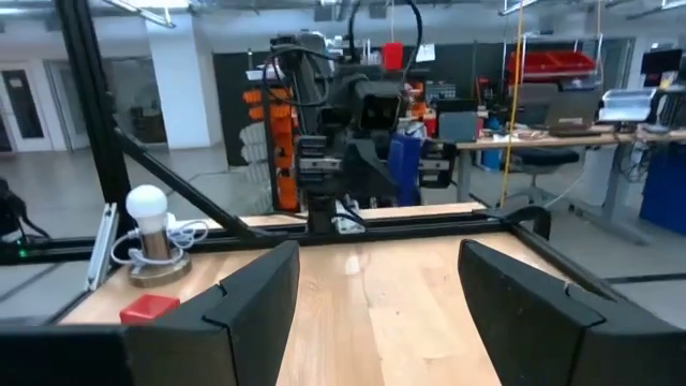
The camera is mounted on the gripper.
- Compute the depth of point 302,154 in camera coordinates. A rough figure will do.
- It's about 37cm away.
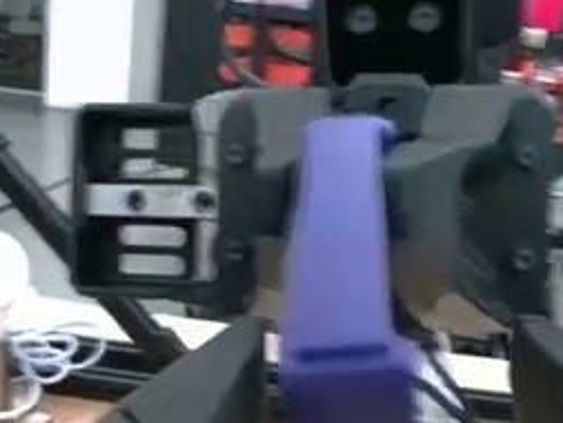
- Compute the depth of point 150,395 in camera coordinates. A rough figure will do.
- It's about 8cm away.
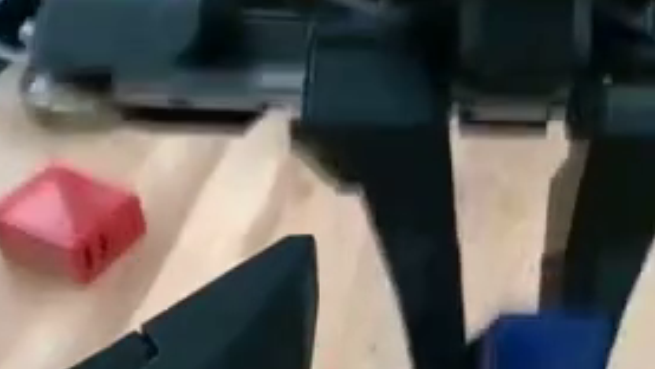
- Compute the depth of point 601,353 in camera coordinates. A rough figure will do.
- It's about 11cm away.
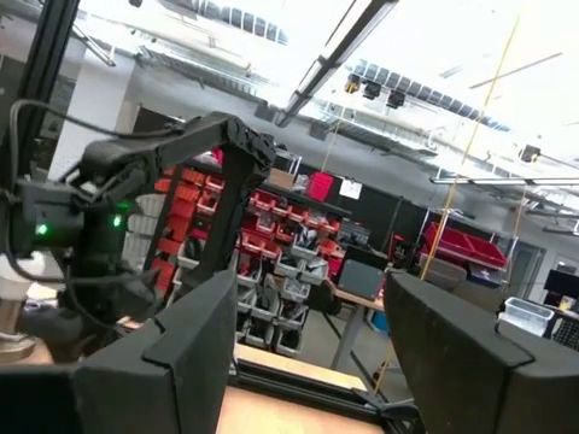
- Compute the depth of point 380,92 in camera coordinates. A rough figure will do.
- It's about 438cm away.
